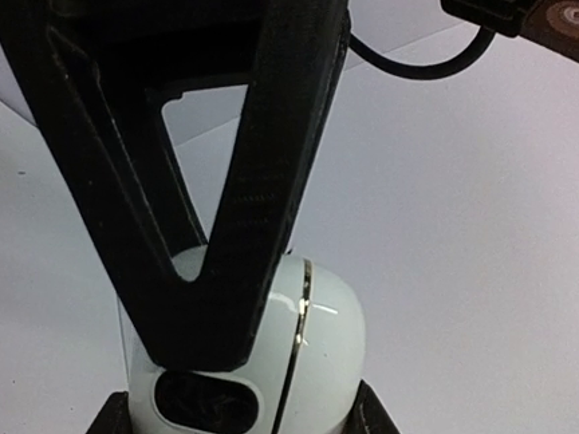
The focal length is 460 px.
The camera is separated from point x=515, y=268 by 51 cm.
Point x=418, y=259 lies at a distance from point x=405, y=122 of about 19 cm.
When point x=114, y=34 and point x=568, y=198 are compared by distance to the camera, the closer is point x=114, y=34.
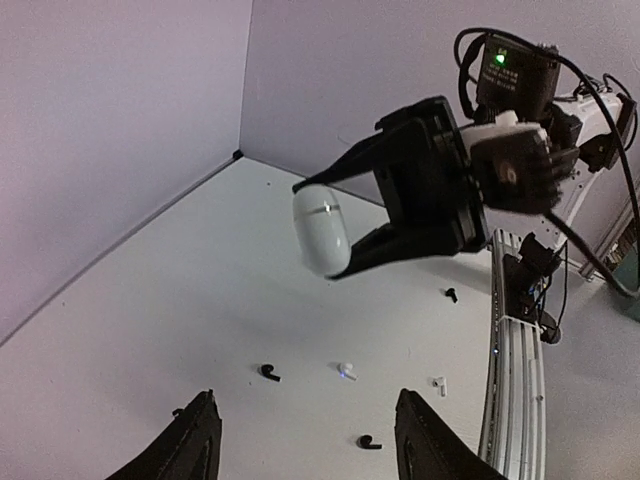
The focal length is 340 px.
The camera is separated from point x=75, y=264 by 52 cm.
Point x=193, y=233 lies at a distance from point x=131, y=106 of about 27 cm.
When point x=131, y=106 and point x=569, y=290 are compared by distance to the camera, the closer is point x=131, y=106.
